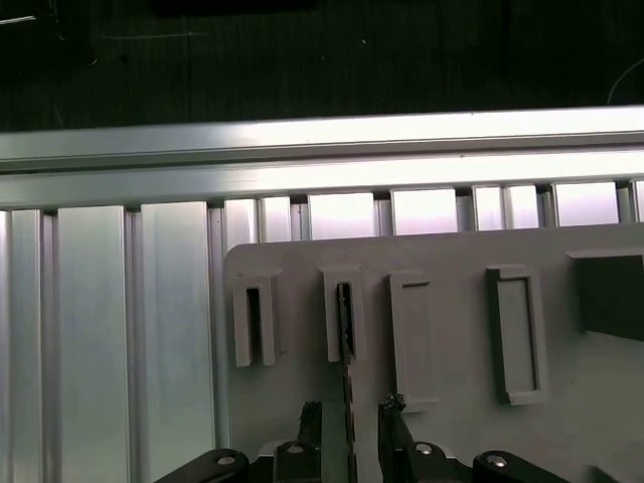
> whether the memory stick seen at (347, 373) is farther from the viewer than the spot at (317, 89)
No
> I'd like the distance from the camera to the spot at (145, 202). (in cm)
18.7 centimetres
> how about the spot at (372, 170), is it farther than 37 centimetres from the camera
No
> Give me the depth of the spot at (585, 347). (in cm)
18.2 centimetres
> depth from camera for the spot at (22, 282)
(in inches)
7.2 inches
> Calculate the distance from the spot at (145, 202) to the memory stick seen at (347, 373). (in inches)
4.8 inches
